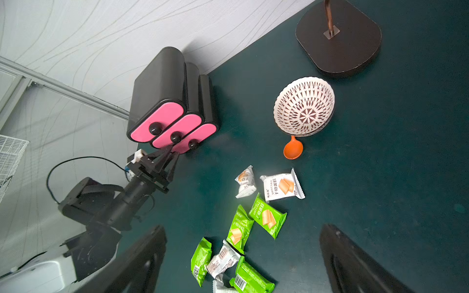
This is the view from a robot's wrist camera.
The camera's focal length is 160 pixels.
How far in the gripper's pointing direction does the white biscuit-printed packet at column 282, row 186 lie beyond the fingertips? -> 20.0 centimeters from the fingertips.
Distance from the end of the fingers to the orange spoon at column 293, row 148, please. -> Approximately 28.8 centimeters.
Figure out whether the white biscuit-printed packet at column 282, row 186 lies left or right of the hand. -> For the white biscuit-printed packet at column 282, row 186, it's right.
For alignment with the patterned bowl at column 303, row 108, what lateral step should the arm take? -> My estimate is 14.0 centimeters right.
Along the line the hand is pointing, how far ahead of the fingertips does the patterned bowl at column 303, row 108 lie? -> Close to 29.0 centimeters.
